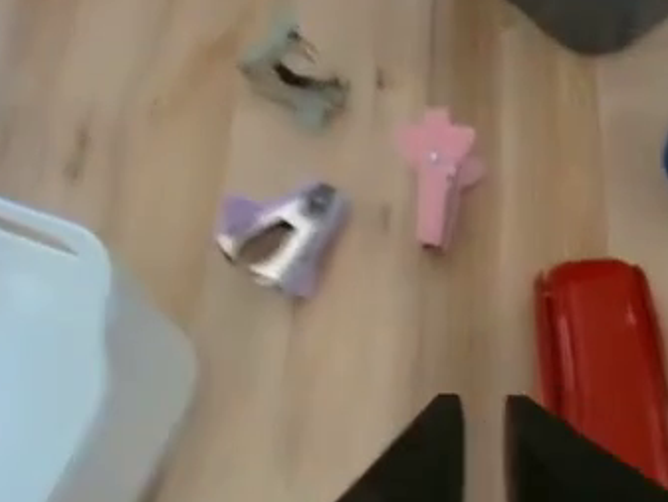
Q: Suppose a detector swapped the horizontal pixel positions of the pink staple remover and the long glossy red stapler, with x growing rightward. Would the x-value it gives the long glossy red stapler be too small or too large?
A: too small
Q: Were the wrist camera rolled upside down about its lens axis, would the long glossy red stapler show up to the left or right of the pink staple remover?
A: left
